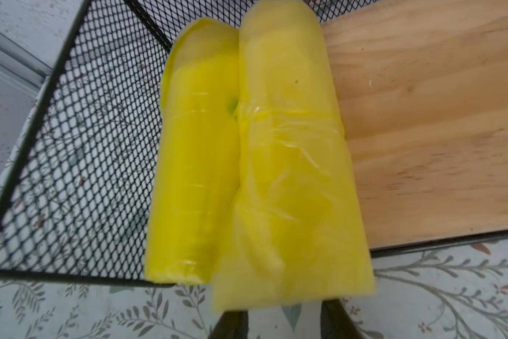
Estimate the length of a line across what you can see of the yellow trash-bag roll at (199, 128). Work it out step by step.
Actual span: about 13.5 cm
Edge pixels: (186, 283), (209, 19)
Span in pixels = sqrt((209 - 186)^2 + (283 - 19)^2) = 265 px
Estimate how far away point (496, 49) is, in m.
0.13
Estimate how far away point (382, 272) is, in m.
0.12
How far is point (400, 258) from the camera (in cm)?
12.2
